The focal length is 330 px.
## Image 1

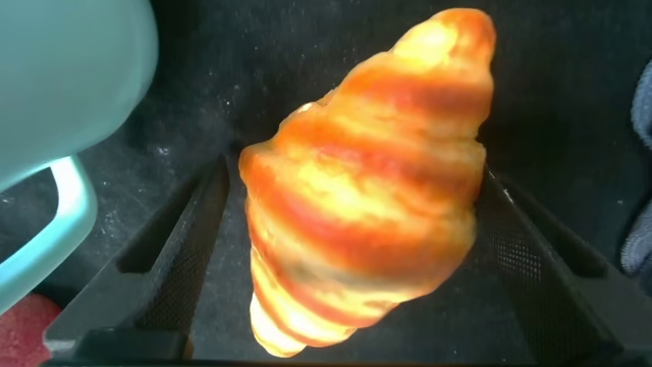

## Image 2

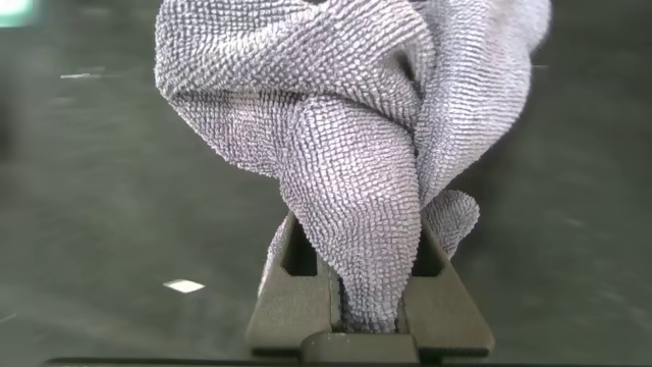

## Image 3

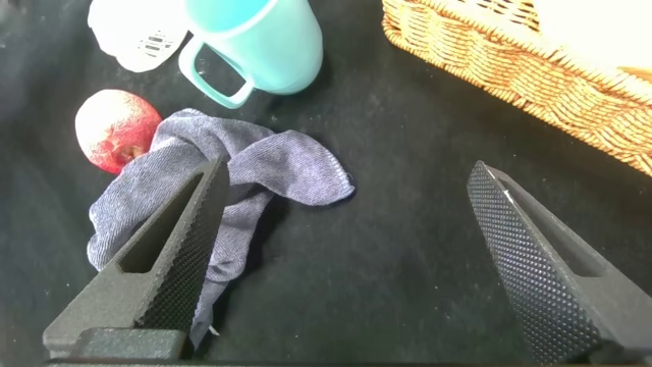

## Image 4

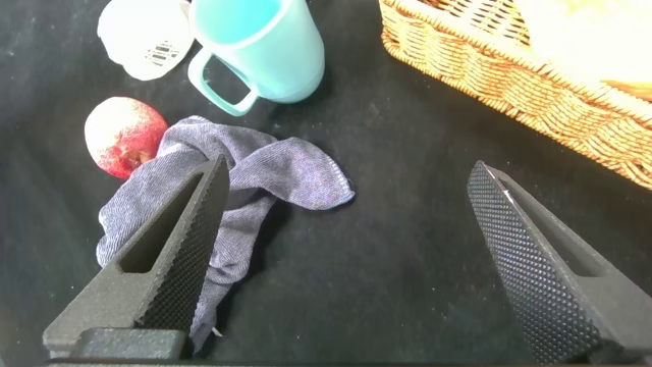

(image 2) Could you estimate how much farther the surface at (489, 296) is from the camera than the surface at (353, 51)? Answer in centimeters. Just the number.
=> 13.4
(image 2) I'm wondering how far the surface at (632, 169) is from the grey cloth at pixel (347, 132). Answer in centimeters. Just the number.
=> 18.4
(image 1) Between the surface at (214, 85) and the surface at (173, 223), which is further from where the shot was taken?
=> surface at (214, 85)
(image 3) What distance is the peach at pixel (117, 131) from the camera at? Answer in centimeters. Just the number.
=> 27.0
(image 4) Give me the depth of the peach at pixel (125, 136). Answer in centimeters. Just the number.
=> 27.9
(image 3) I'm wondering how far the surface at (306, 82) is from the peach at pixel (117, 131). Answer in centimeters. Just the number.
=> 16.0
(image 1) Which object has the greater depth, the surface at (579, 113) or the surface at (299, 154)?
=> surface at (579, 113)
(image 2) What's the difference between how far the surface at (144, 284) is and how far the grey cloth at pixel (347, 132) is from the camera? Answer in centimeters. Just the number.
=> 16.4
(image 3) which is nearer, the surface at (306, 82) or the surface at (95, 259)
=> surface at (95, 259)
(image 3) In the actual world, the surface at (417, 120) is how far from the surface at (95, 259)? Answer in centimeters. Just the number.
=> 24.8
